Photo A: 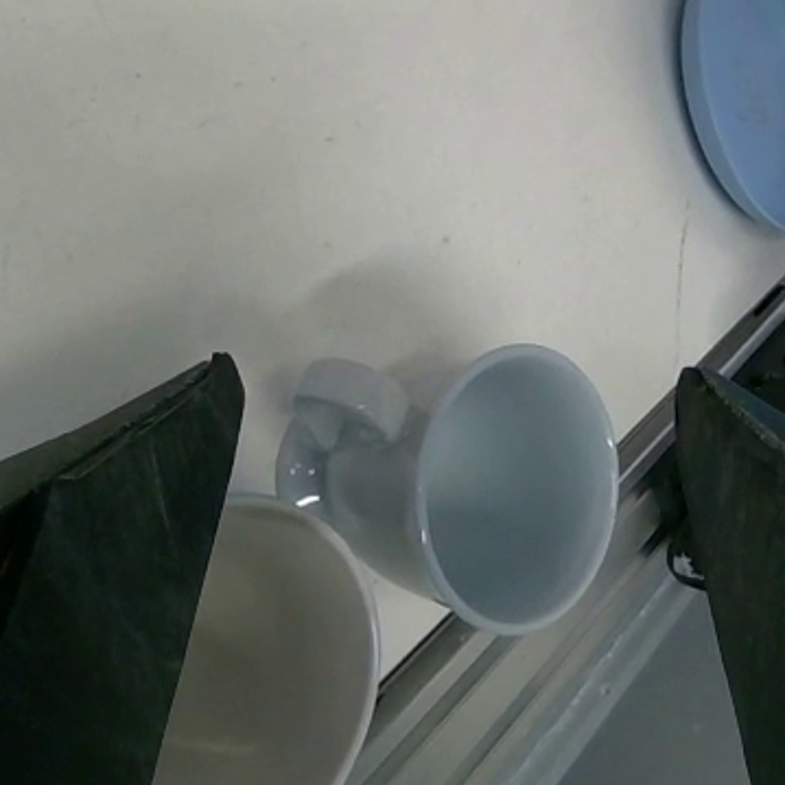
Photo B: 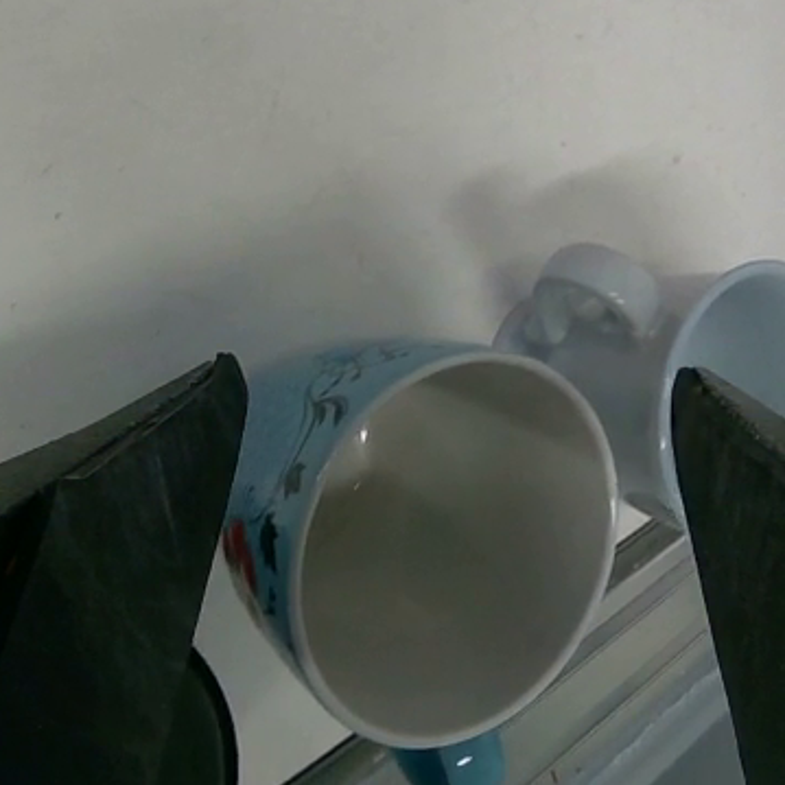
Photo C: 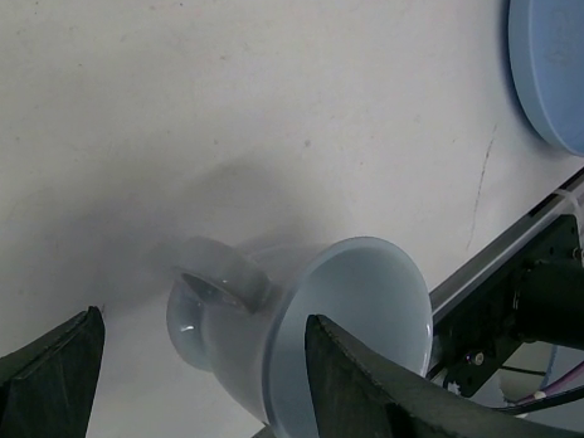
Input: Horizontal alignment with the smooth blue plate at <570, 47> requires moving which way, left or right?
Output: right
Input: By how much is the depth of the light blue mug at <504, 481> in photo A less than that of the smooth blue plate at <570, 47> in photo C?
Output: 10.3 centimetres
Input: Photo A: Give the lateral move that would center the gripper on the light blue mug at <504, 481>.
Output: right 1.1 centimetres
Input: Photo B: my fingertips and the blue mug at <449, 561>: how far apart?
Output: 9.3 centimetres
